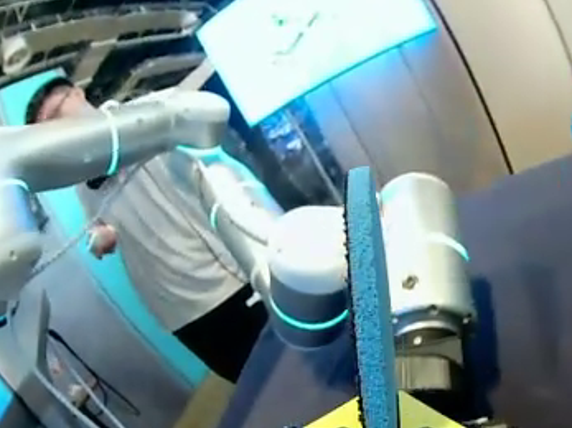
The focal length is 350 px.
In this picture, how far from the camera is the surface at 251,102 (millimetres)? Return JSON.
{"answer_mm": 1755}
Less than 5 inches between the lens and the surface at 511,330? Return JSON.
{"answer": false}
